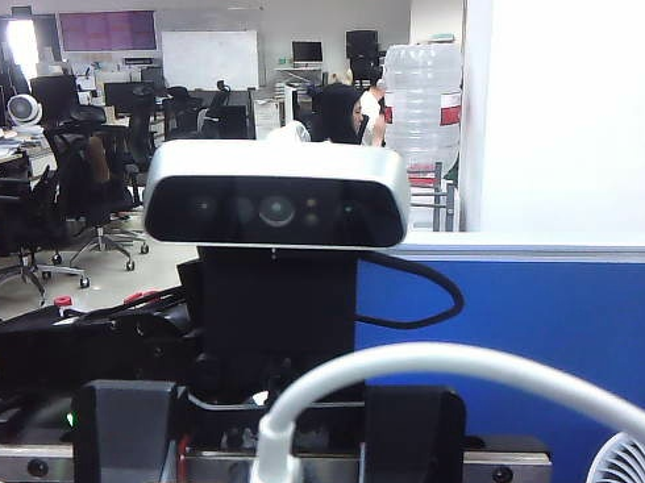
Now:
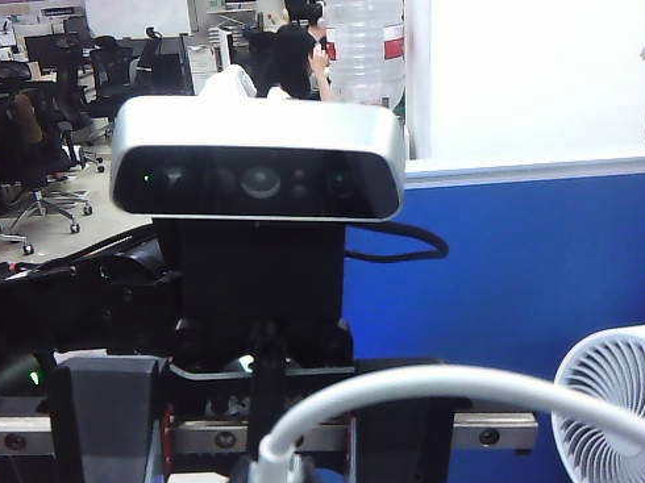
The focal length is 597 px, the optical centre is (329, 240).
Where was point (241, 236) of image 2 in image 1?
moved
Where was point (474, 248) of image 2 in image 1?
[513, 325]
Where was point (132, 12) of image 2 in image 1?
[205, 65]
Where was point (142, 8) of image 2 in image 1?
[215, 62]
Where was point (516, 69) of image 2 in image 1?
[573, 143]
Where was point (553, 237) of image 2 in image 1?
[595, 321]
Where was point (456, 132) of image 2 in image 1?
[508, 201]
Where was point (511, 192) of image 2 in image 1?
[553, 273]
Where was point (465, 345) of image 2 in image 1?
[499, 423]
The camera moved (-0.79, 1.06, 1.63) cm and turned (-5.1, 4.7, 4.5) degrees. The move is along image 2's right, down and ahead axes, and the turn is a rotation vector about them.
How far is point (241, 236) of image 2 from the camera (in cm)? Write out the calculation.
Match in image 1: it moved, so can't triangulate
Depth ~ 18.8 cm
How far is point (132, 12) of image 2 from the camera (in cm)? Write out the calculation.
Match in image 1: (205, 65)
Lens distortion: small
Corrected for the turn = (205, 65) rotated by (5.1, -4.7, -4.5) degrees = (132, 14)
Parallax in y = 14 - 12 = 2 px, too small to triangulate
Depth ~ 562.4 cm
